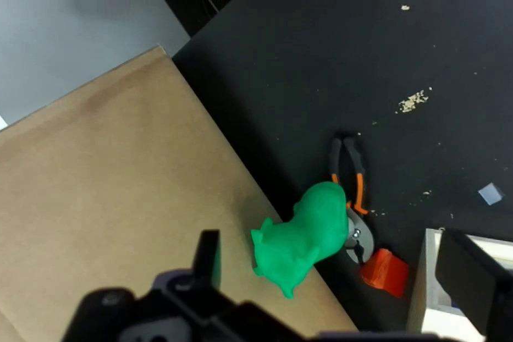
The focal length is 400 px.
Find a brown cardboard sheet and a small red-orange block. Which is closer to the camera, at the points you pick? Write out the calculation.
Brown cardboard sheet: at (116, 165), depth ≈ 38.9 cm
Small red-orange block: at (385, 272), depth ≈ 48.2 cm
Compare the depths: 38.9 < 48.2
Closer: brown cardboard sheet
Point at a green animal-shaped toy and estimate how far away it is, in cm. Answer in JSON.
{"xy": [305, 240], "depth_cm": 42.6}
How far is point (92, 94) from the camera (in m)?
0.390
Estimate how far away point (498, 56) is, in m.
0.369
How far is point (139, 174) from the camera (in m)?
0.400
